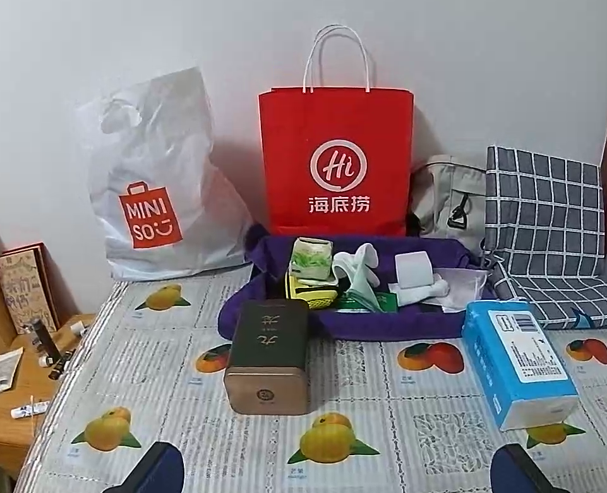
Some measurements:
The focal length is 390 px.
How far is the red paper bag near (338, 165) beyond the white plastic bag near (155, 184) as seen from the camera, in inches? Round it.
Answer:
3 inches
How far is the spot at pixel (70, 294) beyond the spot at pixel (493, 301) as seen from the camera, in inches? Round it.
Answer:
16 inches
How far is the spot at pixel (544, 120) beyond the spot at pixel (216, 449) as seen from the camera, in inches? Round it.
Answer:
12 inches
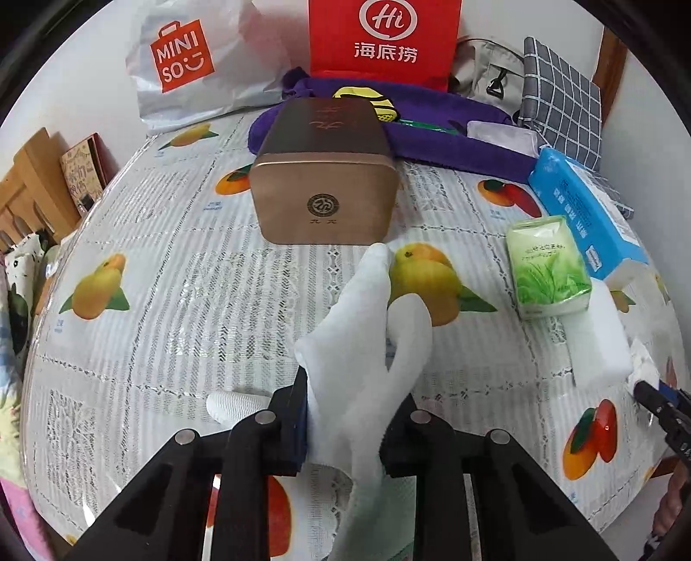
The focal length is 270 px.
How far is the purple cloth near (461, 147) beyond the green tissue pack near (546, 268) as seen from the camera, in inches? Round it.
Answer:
3 inches
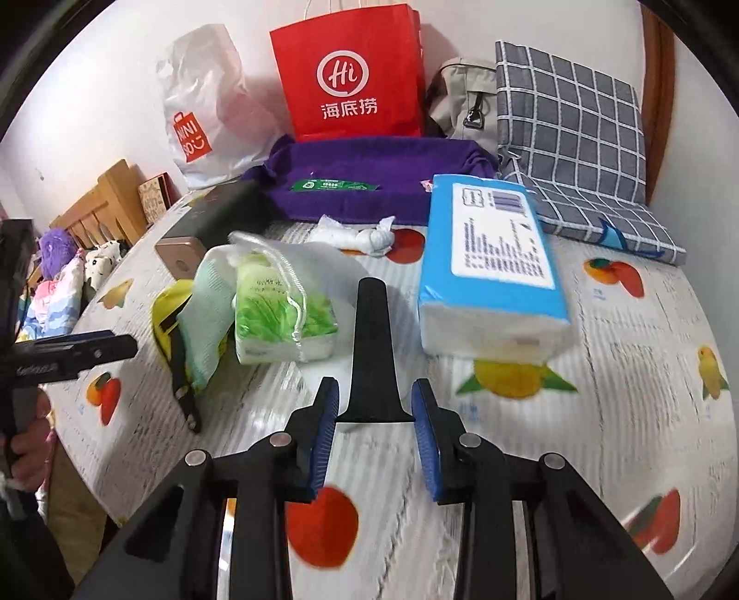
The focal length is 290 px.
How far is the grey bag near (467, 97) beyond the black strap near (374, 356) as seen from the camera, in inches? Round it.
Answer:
7 inches
